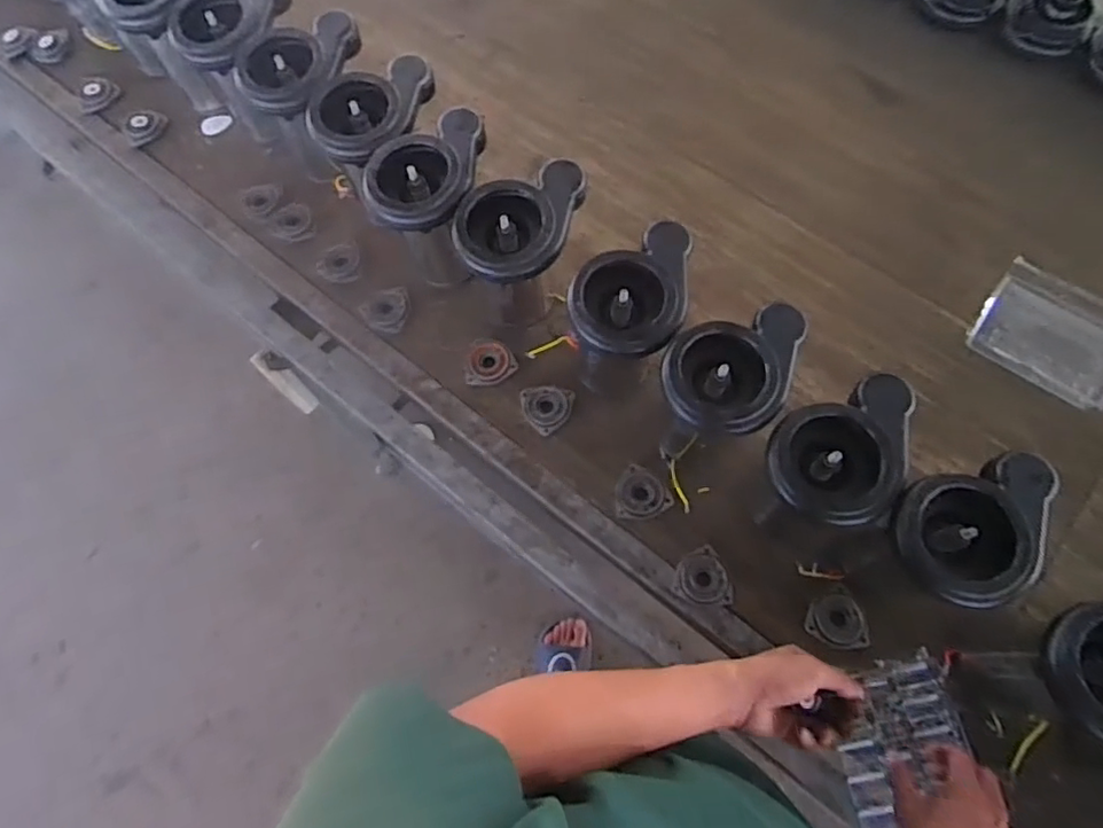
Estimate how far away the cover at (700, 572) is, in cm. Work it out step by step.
Edge pixels: (704, 545), (704, 604)
Physical span ≈ 6.9 cm
Span in the image = 604 − 545 = 59 px
Focal length ≈ 670 px
Distance from the camera = focal length × physical span ÷ span in the image = 670 × 6.9 ÷ 59 = 78.4 cm
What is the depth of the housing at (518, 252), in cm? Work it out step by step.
Edge pixels: (518, 179), (518, 326)
Physical span ≈ 18.0 cm
Span in the image = 326 − 179 = 147 px
Distance from the camera = focal length × physical span ÷ span in the image = 670 × 18.0 ÷ 147 = 82.0 cm
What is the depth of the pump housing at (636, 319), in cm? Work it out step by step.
Edge pixels: (691, 240), (580, 378)
Physical span ≈ 20.8 cm
Span in the image = √((691 − 580)² + (378 − 240)²) = 177 px
Distance from the camera = focal length × physical span ÷ span in the image = 670 × 20.8 ÷ 177 = 78.7 cm
